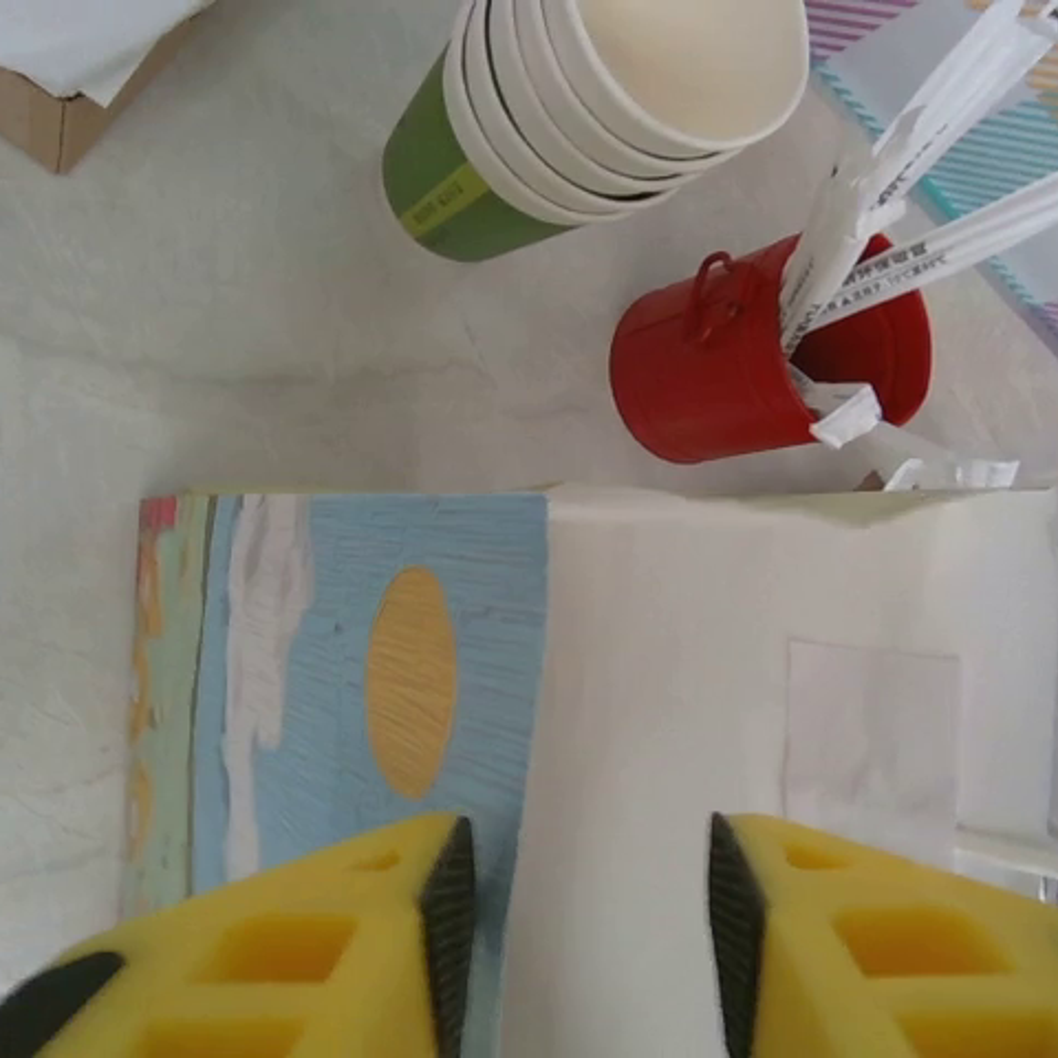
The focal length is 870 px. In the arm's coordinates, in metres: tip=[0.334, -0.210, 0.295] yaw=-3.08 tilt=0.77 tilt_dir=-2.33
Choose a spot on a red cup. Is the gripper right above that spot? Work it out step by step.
Red cup: at (702, 386)
Where the gripper would land: (154, 656)
Error right in the image ≈ 0.202 m
Error up in the image ≈ 0.109 m
Image right, in the arm's axes = (cos(yaw), sin(yaw)) = (cos(-3.08), sin(-3.08)) = (-0.998, -0.062)
Image up, in the arm's axes = (-sin(yaw), cos(yaw)) = (0.062, -0.998)
Move = error right × image right + error up × image up = 0.202 × (-0.998, -0.062) + 0.109 × (0.062, -0.998) = (-0.195, -0.121) m
New position = tip + move = (0.334, -0.210) + (-0.195, -0.121) = (0.139, -0.331) m
Distance to move = √((-0.195)² + (-0.121)²) = 0.229 m
Lined up (within 0.02 m)? 0.229 ≥ 0.02, so no
